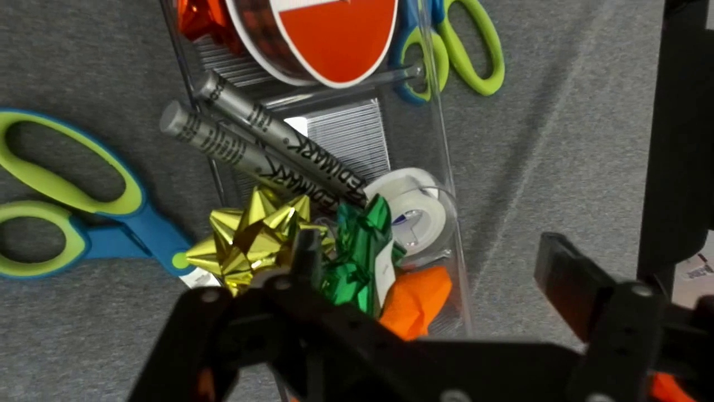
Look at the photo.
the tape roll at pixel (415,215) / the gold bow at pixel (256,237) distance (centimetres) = 9.1
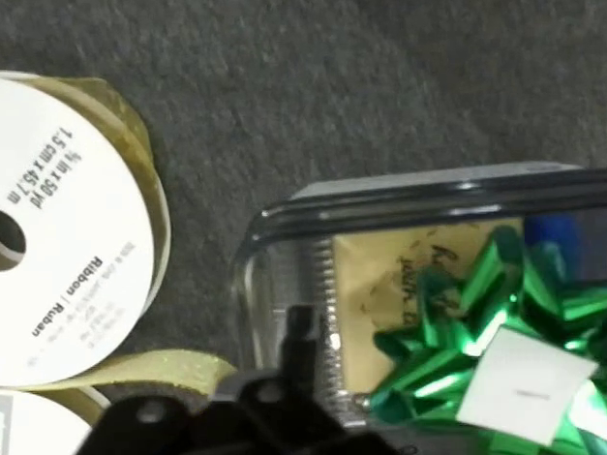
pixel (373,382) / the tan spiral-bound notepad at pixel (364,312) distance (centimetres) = 2.2
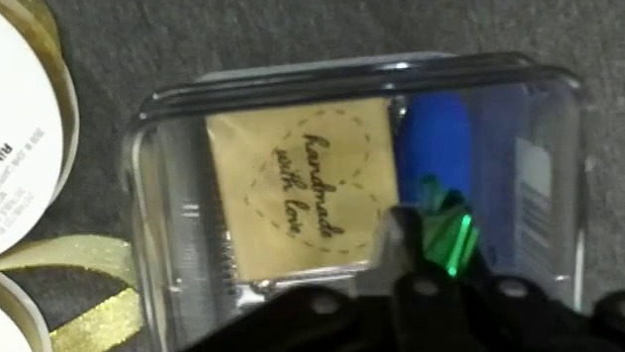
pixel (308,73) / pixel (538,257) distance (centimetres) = 7.5
